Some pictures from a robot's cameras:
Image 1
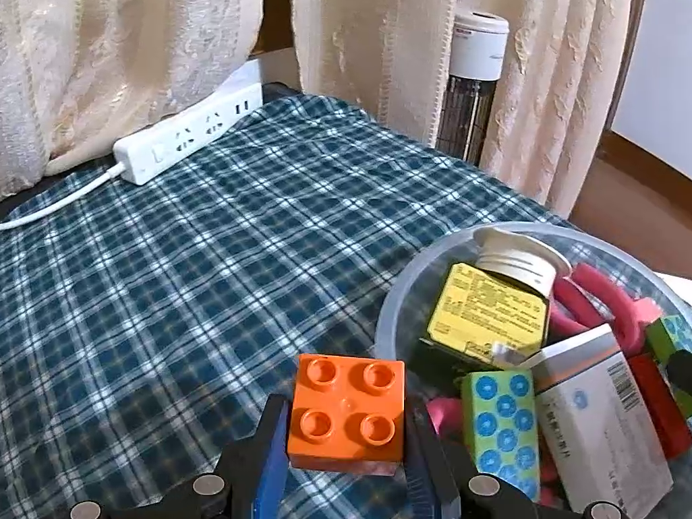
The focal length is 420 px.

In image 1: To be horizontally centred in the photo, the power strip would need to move right.
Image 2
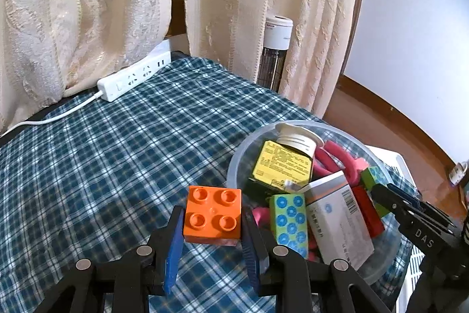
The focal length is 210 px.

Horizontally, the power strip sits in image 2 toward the left.
